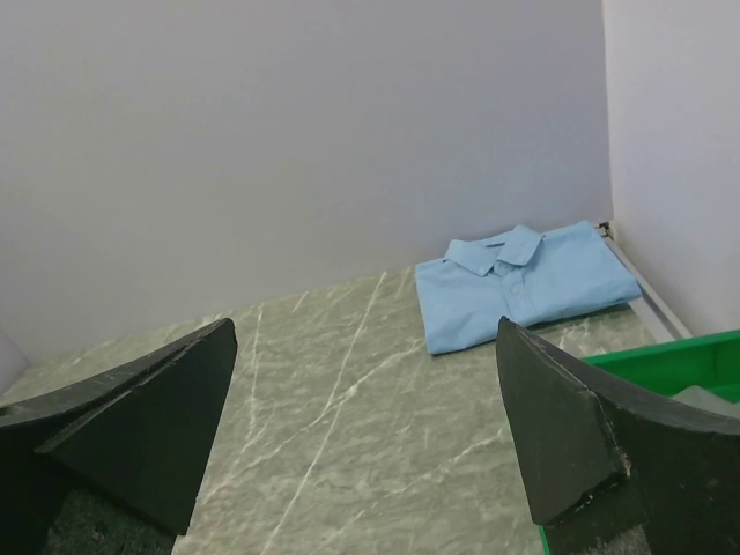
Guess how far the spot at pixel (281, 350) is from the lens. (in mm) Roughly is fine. 714 millimetres
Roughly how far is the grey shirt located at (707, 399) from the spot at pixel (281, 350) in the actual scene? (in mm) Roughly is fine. 545 millimetres
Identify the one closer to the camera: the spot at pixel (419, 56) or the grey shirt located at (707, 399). the grey shirt located at (707, 399)
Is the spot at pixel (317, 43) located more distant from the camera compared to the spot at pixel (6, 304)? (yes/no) no
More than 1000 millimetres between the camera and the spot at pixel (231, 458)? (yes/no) no
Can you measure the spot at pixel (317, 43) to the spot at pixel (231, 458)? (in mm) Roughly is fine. 558 millimetres
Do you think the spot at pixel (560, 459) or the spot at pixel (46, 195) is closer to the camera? the spot at pixel (560, 459)
